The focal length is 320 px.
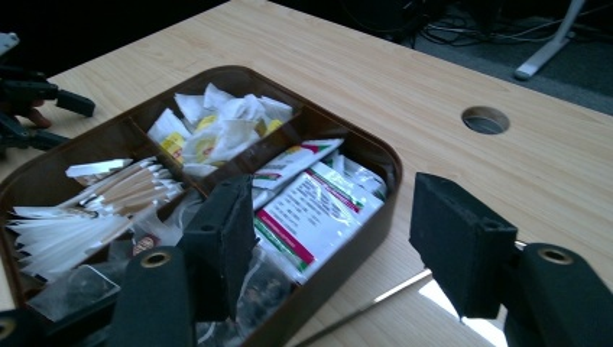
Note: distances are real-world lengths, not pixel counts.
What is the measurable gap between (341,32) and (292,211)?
0.390 m

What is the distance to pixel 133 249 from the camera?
0.216 metres

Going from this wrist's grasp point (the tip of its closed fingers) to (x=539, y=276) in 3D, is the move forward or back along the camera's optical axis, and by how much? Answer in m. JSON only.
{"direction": "back", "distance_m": 0.053}

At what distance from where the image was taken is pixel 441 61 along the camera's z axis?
43.4 cm

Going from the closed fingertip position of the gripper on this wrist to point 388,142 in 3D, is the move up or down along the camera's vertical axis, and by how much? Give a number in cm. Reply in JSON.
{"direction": "up", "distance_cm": 4.0}

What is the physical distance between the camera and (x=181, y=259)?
0.066 m

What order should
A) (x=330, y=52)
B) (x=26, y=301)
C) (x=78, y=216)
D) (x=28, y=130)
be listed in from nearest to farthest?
(x=26, y=301), (x=78, y=216), (x=28, y=130), (x=330, y=52)

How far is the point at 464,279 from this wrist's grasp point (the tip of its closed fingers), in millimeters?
52

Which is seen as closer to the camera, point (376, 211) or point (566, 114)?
point (376, 211)

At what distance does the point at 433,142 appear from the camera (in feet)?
1.097

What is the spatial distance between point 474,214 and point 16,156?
49.2cm

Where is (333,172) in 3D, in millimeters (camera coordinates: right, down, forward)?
(21, 0, 247)

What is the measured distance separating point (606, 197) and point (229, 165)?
329mm

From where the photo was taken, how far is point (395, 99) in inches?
15.27

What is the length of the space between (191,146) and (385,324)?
0.703 ft

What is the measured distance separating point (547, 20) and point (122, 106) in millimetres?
2132

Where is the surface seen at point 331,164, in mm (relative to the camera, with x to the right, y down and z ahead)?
(22, -8, 265)

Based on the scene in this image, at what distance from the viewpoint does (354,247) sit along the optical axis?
8.42 inches

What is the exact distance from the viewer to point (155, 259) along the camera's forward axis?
68 millimetres

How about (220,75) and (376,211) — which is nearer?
(376,211)

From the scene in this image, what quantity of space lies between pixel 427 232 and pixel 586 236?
0.826 ft

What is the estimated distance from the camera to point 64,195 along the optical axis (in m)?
0.302

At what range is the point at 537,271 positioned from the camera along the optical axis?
61 millimetres

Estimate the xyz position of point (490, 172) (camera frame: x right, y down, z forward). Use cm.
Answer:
(17.8, -0.1, 30.1)

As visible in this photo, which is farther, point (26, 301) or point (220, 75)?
point (220, 75)

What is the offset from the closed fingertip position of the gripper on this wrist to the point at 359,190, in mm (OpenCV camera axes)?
(30, 6, 119)

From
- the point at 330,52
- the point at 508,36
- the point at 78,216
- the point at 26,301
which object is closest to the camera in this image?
the point at 26,301
